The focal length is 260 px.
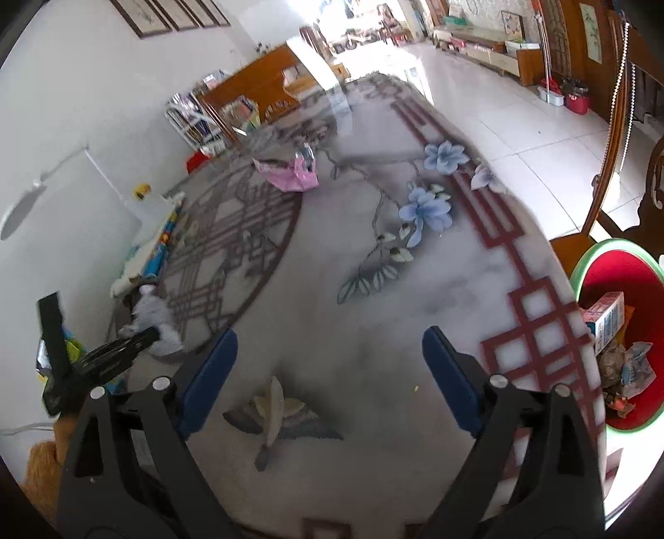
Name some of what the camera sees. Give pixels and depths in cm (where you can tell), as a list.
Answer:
- small carton [606, 319]
- paper ball [156, 319]: 24.1 cm
- red bin [614, 290]
- table [374, 290]: 21.7 cm
- pink bag [293, 174]

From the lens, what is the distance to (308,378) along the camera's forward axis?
0.653ft

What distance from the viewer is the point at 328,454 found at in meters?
0.154

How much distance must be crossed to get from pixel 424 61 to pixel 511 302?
3.550 metres

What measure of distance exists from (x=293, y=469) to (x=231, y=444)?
75 mm

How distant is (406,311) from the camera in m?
0.194

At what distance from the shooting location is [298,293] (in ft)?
0.834

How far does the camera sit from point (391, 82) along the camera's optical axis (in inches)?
18.13

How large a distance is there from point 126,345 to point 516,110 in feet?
7.238

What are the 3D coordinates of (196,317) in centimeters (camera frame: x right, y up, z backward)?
(-18.3, -7.9, -31.2)

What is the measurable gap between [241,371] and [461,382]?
22.0cm

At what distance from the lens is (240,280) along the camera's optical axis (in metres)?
0.308

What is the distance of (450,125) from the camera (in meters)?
0.293

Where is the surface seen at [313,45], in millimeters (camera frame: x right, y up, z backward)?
(-45, 584, -512)

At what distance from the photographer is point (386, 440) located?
0.472ft

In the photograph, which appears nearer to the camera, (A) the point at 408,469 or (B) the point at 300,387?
(A) the point at 408,469

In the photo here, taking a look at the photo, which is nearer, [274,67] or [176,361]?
[176,361]

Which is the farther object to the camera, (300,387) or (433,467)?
(300,387)
